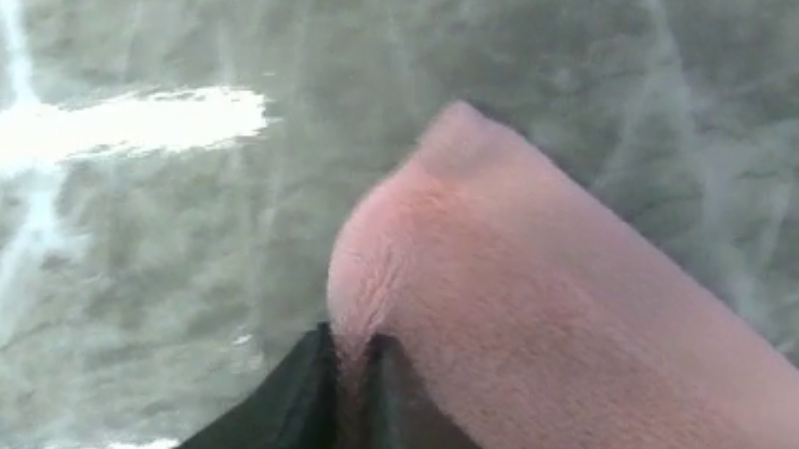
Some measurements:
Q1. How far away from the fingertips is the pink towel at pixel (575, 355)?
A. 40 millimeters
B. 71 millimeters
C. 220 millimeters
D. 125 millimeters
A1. A.

